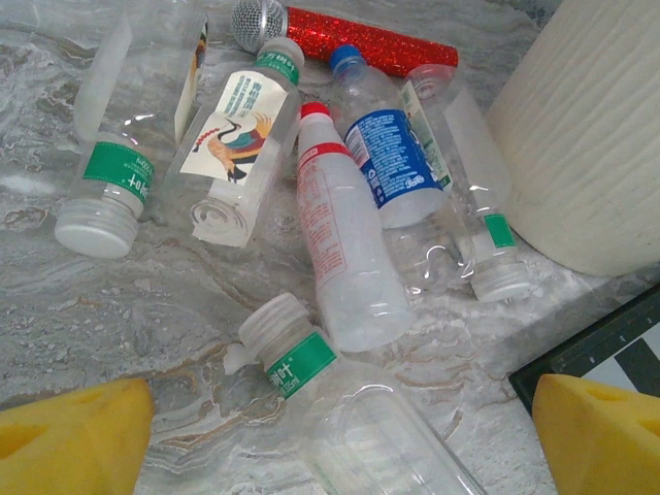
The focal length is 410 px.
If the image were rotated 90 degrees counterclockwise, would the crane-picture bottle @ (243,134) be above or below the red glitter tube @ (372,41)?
below
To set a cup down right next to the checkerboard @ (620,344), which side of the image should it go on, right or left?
right
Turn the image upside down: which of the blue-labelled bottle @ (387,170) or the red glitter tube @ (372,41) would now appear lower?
the red glitter tube
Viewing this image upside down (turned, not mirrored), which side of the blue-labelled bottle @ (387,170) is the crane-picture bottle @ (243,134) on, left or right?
right
